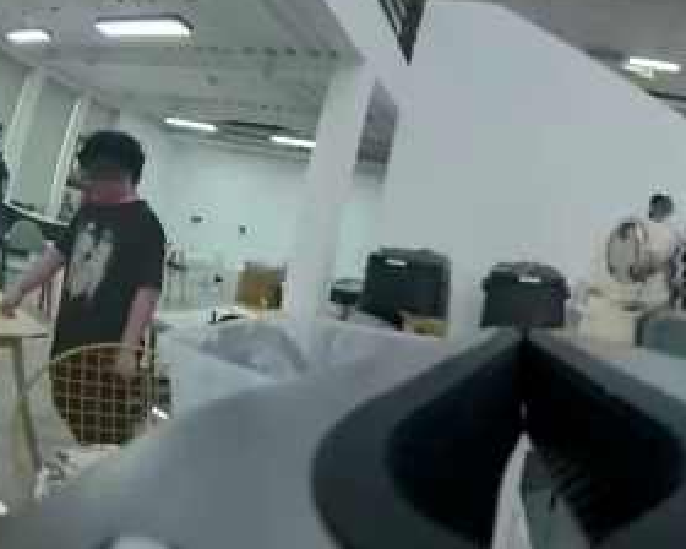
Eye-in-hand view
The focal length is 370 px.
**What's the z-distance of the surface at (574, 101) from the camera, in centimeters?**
Roughly 268.4 cm from the viewpoint.

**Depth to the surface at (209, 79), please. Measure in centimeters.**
That's 464.1 cm.

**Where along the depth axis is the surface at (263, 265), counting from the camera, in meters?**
That's 6.572 m.

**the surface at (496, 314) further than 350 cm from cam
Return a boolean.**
False

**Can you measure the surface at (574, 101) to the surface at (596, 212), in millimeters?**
I'd say 1116 mm.

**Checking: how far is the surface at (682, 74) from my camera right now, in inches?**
The depth is 195.3 in.

